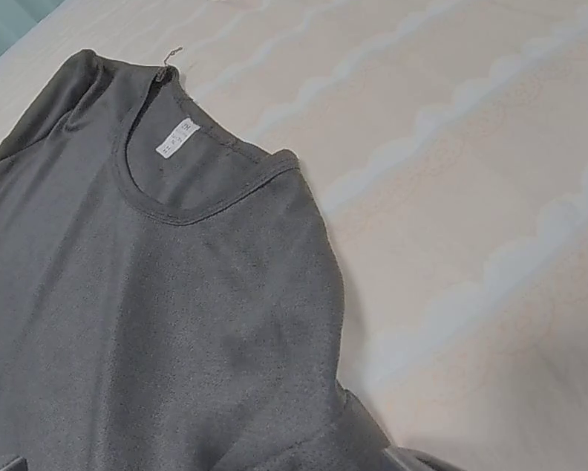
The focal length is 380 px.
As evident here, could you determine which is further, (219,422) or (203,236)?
(203,236)

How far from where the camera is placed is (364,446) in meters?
0.108

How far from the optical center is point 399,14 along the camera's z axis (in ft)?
0.823

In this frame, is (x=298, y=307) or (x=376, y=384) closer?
(x=376, y=384)

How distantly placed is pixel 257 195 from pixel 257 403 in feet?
0.327

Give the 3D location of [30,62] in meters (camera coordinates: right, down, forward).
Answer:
(-0.508, -0.369, 0.627)

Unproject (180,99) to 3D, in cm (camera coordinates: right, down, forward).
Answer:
(-8.2, -10.4, 27.5)

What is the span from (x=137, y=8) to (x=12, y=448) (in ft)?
1.864

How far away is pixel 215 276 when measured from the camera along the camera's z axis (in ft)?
0.578

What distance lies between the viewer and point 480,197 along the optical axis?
15.7 centimetres

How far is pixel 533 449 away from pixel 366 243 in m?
0.096

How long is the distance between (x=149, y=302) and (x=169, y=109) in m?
0.161

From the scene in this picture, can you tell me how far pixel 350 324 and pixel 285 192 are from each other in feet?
0.235

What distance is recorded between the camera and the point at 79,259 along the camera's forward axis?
220 mm

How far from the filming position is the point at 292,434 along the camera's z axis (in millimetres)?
114

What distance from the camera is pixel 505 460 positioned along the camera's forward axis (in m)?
0.104

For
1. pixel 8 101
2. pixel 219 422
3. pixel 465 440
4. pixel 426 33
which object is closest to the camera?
pixel 465 440

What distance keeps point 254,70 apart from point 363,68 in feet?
0.269

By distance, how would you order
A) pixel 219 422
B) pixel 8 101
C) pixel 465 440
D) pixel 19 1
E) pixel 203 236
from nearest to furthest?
1. pixel 465 440
2. pixel 219 422
3. pixel 203 236
4. pixel 8 101
5. pixel 19 1

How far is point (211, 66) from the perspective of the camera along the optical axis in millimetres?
296

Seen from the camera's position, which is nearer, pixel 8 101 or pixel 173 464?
pixel 173 464

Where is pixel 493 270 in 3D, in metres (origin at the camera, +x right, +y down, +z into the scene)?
(0.073, 0.012, 0.139)

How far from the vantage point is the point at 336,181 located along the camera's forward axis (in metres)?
0.187
